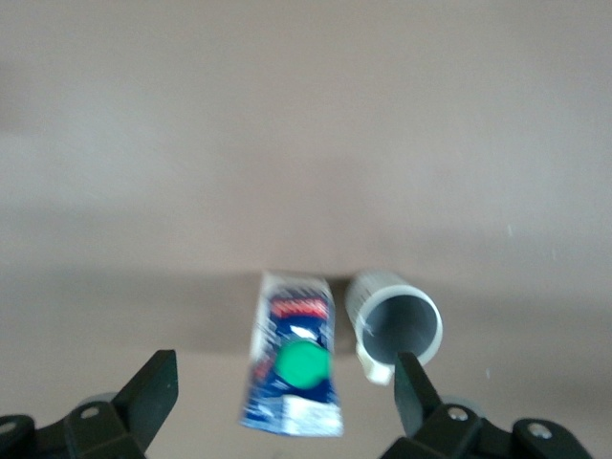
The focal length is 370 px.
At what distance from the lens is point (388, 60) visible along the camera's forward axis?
0.42 meters

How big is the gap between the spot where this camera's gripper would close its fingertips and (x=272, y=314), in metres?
0.12

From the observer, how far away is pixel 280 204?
0.43m

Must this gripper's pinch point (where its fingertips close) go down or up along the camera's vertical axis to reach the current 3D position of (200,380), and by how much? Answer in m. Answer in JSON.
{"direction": "down", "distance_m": 0.118}

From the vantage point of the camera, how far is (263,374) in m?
0.26

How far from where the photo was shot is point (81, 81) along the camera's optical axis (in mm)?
409

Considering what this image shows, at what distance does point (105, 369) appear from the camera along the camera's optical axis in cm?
44.6

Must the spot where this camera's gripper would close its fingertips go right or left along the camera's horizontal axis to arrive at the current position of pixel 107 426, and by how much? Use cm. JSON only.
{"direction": "left", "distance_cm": 4.5}

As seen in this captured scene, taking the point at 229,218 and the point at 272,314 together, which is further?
the point at 229,218

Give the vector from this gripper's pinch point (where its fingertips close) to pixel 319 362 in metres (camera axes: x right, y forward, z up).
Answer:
(0.018, 0.089, -0.026)

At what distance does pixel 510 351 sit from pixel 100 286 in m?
0.51

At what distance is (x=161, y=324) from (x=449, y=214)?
1.222 feet

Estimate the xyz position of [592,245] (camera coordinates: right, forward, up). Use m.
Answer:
(0.356, 0.461, -0.015)

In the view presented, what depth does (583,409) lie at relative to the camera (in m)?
0.48

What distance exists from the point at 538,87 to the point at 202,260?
44.8cm

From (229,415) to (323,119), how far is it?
0.38m

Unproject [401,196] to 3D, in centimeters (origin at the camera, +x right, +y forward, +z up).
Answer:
(11.0, 44.2, 4.4)

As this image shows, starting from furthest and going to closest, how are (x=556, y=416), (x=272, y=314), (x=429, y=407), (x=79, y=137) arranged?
(x=556, y=416), (x=79, y=137), (x=272, y=314), (x=429, y=407)

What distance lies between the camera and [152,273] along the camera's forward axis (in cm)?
43.6

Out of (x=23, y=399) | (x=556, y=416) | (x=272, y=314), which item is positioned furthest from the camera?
(x=556, y=416)

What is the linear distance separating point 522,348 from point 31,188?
625 millimetres

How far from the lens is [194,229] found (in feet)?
1.42

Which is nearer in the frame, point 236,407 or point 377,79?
point 377,79

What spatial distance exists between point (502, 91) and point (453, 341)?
1.015 feet

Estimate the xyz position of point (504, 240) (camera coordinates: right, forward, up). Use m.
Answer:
(0.241, 0.454, -0.008)

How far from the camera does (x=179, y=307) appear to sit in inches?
17.42
